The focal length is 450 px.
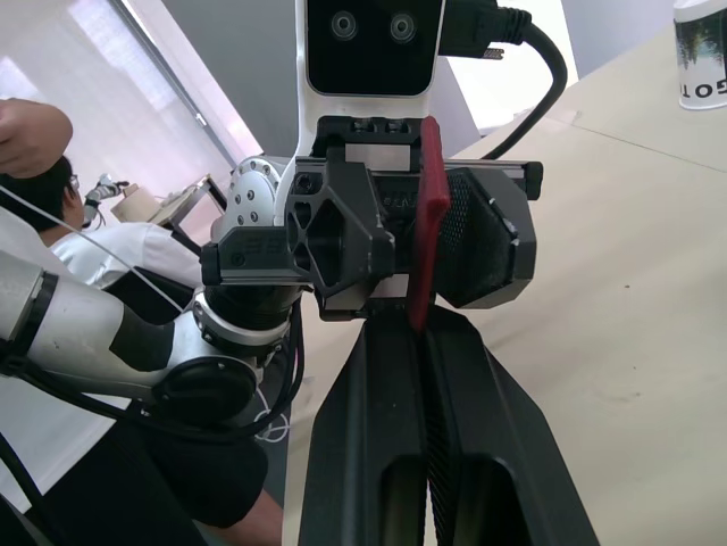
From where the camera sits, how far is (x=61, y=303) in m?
0.259

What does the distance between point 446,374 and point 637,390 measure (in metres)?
0.227

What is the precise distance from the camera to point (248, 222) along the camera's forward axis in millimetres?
236

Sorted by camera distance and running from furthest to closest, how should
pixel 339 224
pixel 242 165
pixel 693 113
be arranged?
pixel 693 113 > pixel 242 165 > pixel 339 224

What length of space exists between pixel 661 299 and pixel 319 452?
0.289m

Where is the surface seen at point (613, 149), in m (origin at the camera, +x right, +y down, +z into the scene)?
(0.249, -0.126, 0.447)

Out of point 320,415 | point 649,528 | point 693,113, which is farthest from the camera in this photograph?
point 693,113

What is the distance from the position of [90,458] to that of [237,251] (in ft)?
1.949

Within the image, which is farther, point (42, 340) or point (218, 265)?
point (42, 340)

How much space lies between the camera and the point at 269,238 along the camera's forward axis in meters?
0.145

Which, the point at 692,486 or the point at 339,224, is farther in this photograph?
the point at 692,486

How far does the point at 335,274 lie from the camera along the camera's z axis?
0.097 metres

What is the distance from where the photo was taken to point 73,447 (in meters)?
0.557

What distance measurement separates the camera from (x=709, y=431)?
0.692 feet

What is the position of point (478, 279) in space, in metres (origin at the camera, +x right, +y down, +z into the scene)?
(0.021, 0.001, 0.084)

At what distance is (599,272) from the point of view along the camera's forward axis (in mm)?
325

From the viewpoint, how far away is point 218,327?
280mm

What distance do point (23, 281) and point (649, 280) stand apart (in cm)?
38.2

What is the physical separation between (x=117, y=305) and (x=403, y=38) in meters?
0.245

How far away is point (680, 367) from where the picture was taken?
24.1cm

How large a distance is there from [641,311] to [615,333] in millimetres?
23

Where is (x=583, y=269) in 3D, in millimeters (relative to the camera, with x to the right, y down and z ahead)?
(164, -4, 338)

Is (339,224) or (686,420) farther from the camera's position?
(686,420)
